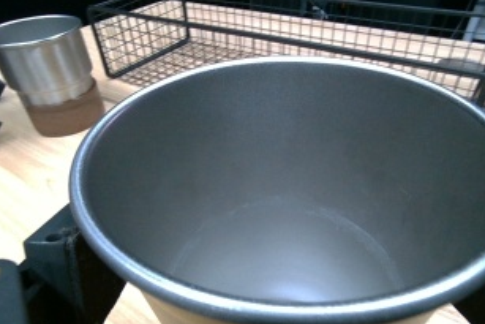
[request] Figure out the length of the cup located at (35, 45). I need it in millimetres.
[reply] About 110 mm
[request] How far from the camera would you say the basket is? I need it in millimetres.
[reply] About 552 mm
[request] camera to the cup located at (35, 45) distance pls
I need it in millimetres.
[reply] About 261 mm
